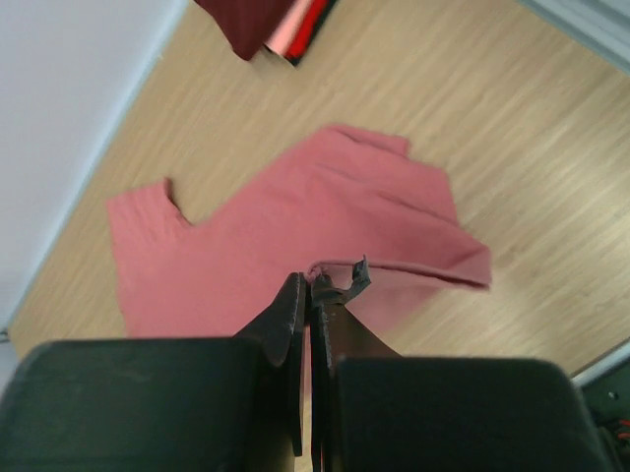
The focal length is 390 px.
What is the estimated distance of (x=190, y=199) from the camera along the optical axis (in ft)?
1.949

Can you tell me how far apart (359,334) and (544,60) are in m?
0.388

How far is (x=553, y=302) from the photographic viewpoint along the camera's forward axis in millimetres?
356

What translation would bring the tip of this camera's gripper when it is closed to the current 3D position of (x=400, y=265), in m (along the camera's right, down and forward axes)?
(0.094, 0.014, 0.271)

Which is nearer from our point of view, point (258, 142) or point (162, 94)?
point (258, 142)

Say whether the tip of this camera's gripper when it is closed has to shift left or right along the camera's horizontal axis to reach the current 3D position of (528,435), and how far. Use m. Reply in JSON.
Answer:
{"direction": "right", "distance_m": 0.019}

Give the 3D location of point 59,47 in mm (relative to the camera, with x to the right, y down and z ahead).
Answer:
(-379, -278, 563)

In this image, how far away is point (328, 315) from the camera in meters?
0.099

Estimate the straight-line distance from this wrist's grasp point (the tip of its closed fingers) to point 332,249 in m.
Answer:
0.319

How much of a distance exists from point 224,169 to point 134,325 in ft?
1.073

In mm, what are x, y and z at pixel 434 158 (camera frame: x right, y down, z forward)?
(126, -82, 410)

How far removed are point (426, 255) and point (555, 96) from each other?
19.1 cm

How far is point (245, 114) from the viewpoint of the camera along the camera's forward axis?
53.9 cm

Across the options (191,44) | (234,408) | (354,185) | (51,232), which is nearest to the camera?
(234,408)

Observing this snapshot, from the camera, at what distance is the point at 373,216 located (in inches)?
17.25

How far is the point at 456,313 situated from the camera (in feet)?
1.312

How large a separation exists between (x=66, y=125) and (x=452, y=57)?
0.627 meters

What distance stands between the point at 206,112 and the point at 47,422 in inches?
23.59

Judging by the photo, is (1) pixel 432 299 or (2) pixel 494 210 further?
(1) pixel 432 299

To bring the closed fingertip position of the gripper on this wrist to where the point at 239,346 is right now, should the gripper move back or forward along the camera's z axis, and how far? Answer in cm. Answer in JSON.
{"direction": "back", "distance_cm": 11.3}

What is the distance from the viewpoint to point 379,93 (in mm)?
440

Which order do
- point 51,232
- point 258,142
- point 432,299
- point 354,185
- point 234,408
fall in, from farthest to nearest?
1. point 51,232
2. point 258,142
3. point 354,185
4. point 432,299
5. point 234,408

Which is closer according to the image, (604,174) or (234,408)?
(234,408)

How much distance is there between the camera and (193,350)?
0.034 metres

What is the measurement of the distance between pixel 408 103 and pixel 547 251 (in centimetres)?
20.8

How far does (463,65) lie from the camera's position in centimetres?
39.5

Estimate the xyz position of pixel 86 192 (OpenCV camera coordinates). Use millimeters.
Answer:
(-445, -84, 739)
